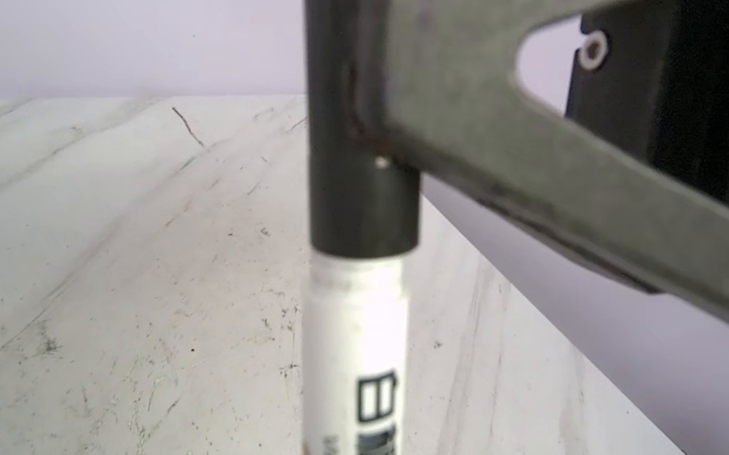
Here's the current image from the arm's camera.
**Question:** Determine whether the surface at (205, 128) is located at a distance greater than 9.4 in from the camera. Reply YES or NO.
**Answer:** YES

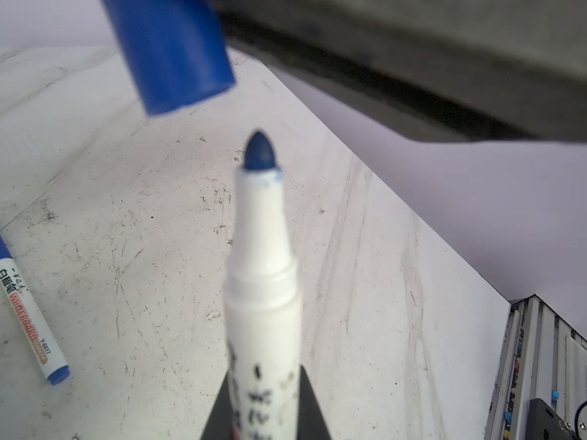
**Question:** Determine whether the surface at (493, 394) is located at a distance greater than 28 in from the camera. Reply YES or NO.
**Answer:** NO

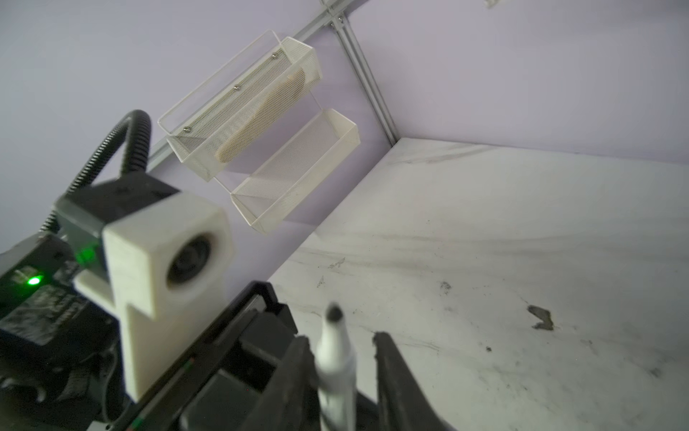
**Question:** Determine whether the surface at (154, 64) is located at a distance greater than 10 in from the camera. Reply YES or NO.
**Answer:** YES

